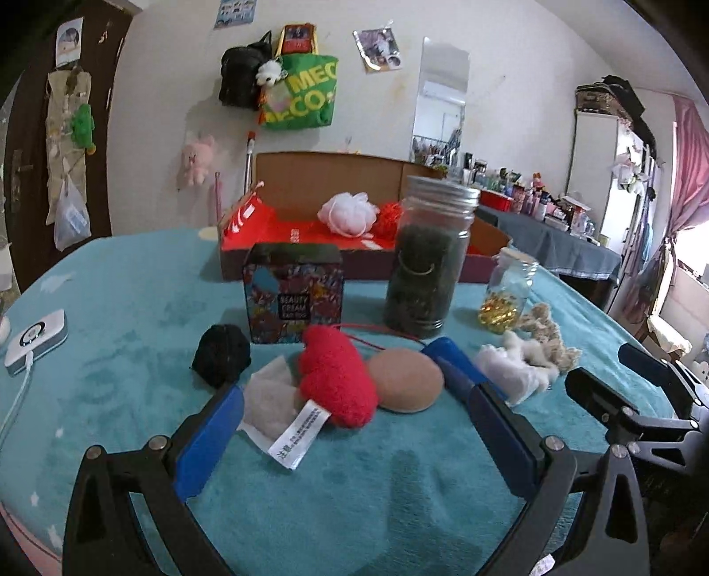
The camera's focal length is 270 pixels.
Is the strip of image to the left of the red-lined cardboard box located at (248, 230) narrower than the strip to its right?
Yes
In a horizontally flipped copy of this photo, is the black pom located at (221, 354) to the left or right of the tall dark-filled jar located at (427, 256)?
Right
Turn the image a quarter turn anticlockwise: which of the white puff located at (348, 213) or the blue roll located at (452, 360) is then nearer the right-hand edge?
The blue roll
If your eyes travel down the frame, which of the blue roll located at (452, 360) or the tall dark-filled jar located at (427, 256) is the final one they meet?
The blue roll
